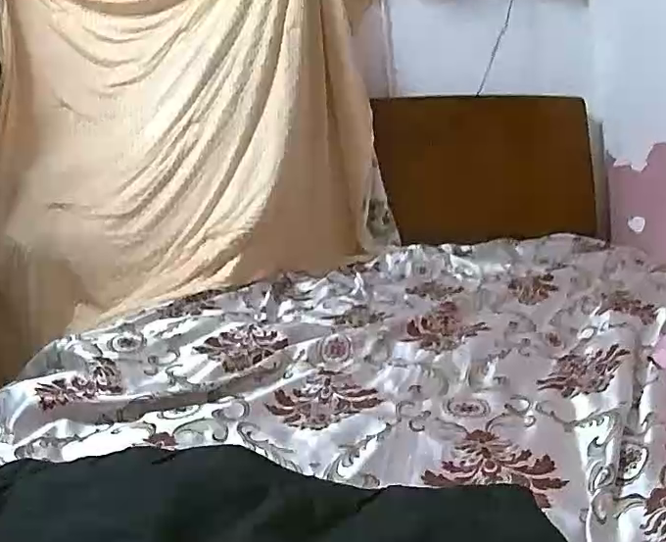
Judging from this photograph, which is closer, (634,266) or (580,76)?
(634,266)

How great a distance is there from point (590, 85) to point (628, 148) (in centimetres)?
31.1

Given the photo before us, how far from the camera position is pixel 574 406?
2.430ft

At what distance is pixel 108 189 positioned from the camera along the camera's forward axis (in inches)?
59.86

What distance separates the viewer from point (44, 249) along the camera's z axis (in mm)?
1407

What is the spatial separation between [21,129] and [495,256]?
55.03 inches

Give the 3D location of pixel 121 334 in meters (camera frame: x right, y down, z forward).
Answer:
(-0.375, 0.105, 1.024)

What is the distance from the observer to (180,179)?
156.4 centimetres

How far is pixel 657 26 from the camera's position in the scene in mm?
1389

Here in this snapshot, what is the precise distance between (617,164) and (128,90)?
153.3 cm

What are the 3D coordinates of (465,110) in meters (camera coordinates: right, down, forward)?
(0.428, -0.533, 1.887)

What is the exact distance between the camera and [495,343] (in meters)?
0.978

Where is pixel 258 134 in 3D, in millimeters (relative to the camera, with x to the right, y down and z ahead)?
(-201, -381, 1634)

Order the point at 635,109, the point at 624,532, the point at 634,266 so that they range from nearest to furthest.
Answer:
the point at 624,532, the point at 634,266, the point at 635,109

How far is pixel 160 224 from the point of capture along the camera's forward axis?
1.503 metres

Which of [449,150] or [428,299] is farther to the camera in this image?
[449,150]

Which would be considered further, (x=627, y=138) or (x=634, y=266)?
(x=627, y=138)

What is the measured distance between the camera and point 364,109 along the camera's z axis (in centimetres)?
186.5

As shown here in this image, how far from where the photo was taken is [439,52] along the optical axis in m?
1.920

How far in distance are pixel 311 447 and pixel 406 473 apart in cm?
13.2

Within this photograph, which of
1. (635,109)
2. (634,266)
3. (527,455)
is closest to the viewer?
(527,455)

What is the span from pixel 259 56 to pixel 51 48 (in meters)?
0.659

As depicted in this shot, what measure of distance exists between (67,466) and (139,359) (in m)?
0.527
